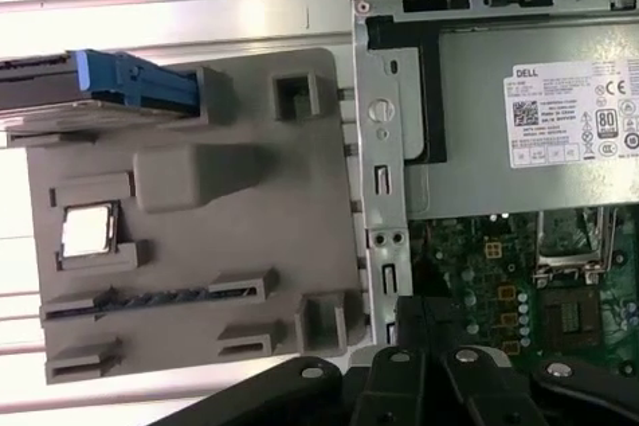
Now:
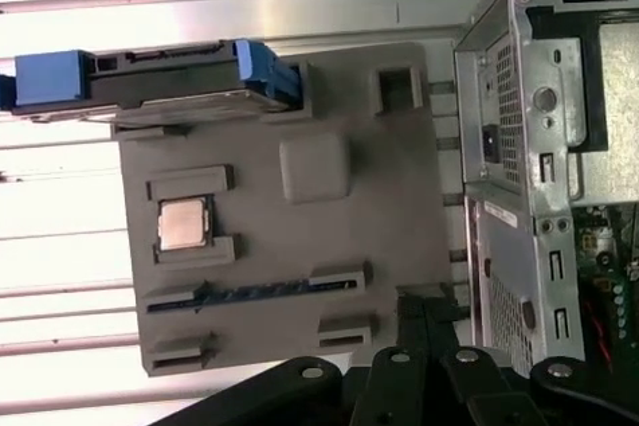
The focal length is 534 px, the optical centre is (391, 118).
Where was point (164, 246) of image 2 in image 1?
[67, 253]
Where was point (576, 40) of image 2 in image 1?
[414, 51]
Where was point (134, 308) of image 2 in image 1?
[39, 315]
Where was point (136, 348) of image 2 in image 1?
[42, 355]
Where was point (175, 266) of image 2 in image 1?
[78, 273]
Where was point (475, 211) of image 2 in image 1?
hidden
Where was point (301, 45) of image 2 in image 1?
[210, 51]
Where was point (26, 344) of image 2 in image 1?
out of view
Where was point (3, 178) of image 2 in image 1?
out of view
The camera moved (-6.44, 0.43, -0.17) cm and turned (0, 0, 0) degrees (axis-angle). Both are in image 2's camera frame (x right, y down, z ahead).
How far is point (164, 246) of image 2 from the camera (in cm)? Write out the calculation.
Match in image 1: (67, 253)
Lens distortion: small
With the camera's turn undone = (67, 253) rotated by (0, 0, 0) degrees = (67, 253)
Parallax in x = 67 − 164 = -97 px
Pixels from centre = 67 − 391 = -324 px
Depth = (focal length × move right − pixels from centre × move ahead) ÷ parallax = (534 × (-6.44) − (-324) × (-0.17)) ÷ (-97) = (-3438.96 − 55.08) ÷ (-97) = -3494.04 ÷ (-97) = 36.0 cm
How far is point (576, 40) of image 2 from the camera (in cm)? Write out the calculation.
Match in image 1: (414, 51)
Lens distortion: small
With the camera's turn undone = (414, 51) rotated by (0, 0, 0) degrees = (414, 51)
Parallax in x = 414 − 576 = -162 px
Pixels from centre = 414 − 391 = 23 px
Depth = (focal length × move right − pixels from centre × move ahead) ÷ parallax = (534 × (-6.44) − 23 × (-0.17)) ÷ (-162) = (-3438.96 − (-3.91)) ÷ (-162) = -3435.05 ÷ (-162) = 21.2 cm
